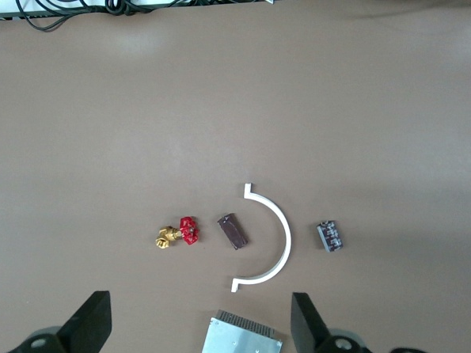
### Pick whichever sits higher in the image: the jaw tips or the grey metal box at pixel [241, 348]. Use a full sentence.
The jaw tips are higher in the image.

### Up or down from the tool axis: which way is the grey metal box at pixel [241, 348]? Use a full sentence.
To aim directly at the grey metal box at pixel [241, 348], the end effector must shift, in its own frame, down.

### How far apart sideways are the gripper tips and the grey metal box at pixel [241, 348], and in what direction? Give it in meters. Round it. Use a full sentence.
The side offset from the fingertips to the grey metal box at pixel [241, 348] works out to 0.05 m right.

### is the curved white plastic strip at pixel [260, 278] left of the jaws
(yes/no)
No

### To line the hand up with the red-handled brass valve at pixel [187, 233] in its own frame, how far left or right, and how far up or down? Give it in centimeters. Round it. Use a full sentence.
To center the red-handled brass valve at pixel [187, 233] on the tool axis, the gripper moves 5 cm left and 4 cm down.

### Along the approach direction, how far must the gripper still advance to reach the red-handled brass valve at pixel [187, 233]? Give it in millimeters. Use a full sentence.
Counting only the direction the gripper points, the red-handled brass valve at pixel [187, 233] is ahead of the jaw tips by 371 mm.

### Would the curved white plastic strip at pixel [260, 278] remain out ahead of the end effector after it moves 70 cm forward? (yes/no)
No

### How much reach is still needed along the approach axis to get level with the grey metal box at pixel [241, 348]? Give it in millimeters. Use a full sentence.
The approach-axis offset between the TCP and the grey metal box at pixel [241, 348] is 357 mm.

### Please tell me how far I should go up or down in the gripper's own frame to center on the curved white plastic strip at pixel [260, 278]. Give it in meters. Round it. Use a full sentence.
The TCP, moving up or down in the gripper's frame to center on the curved white plastic strip at pixel [260, 278], needs to go 0.12 m down.

